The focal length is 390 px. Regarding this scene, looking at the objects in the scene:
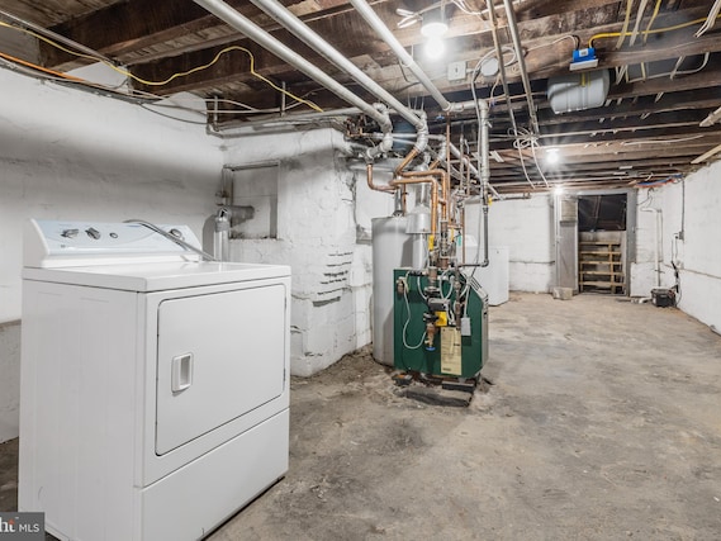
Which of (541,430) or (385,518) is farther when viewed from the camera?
(541,430)

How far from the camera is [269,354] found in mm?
1739

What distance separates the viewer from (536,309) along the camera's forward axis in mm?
6236

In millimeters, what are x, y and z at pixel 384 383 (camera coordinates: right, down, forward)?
(188, 880, 3072)

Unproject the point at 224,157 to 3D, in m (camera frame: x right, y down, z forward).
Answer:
(-1.20, -1.00, 3.49)

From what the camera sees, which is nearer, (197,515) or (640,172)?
(197,515)

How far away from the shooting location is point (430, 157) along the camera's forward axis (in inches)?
153

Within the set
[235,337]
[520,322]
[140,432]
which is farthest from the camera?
[520,322]

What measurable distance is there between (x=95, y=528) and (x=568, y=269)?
8.13m

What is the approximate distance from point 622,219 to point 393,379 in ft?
27.8

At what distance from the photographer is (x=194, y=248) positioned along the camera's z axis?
1.99 meters

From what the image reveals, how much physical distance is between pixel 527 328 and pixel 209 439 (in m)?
4.38

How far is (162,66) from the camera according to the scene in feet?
9.06

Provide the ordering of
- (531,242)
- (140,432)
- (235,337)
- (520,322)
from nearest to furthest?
(140,432), (235,337), (520,322), (531,242)

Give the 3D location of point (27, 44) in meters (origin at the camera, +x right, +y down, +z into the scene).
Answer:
(-1.94, -1.31, 2.30)

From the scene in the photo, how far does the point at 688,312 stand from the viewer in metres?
5.73

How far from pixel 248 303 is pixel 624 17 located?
7.44 ft

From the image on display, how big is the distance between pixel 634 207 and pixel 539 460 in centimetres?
721

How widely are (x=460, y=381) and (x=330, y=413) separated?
39.7 inches

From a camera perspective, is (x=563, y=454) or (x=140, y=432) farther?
(x=563, y=454)

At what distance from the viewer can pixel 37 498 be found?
4.98 ft

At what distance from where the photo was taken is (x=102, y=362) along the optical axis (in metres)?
1.34

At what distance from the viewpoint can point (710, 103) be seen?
2.82 m
